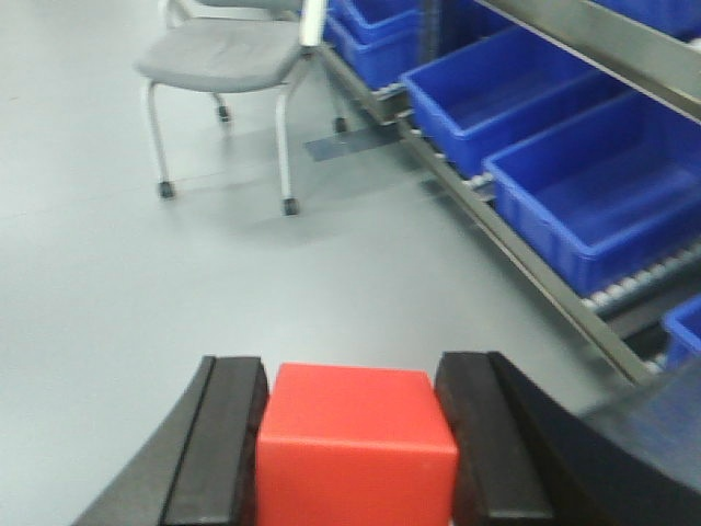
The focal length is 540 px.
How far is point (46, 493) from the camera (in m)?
1.104
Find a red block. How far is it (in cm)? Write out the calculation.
Position in the image: (358, 449)
Edge pixels: (257, 444), (455, 444)
Size in pixels = 455 − 257 = 198 px
Actual size ≈ 3.4 cm
Distance = focal length × actual size ÷ size in pixels = 540 × 3.4 ÷ 198 = 9.3 cm
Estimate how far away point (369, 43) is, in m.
1.702
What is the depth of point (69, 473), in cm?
113.1
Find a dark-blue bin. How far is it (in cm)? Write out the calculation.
Position in the image: (599, 191)
Edge pixels: (574, 118), (645, 265)
Size in pixels = √((645 − 574)² + (265 − 118)²) = 163 px
Actual size ≈ 36.0 cm
Distance = focal length × actual size ÷ size in pixels = 540 × 36.0 ÷ 163 = 119.3 cm
